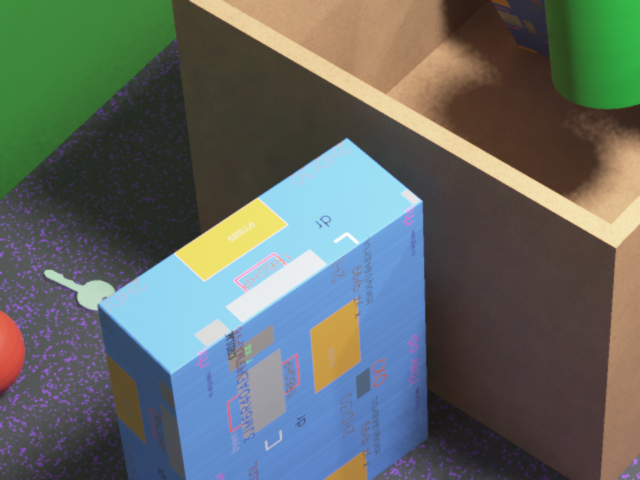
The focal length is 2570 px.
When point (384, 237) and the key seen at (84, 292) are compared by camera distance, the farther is the key seen at (84, 292).
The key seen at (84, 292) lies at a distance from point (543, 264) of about 0.34 m.
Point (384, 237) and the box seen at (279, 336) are 0.07 m apart.
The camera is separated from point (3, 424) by 1.50 m.
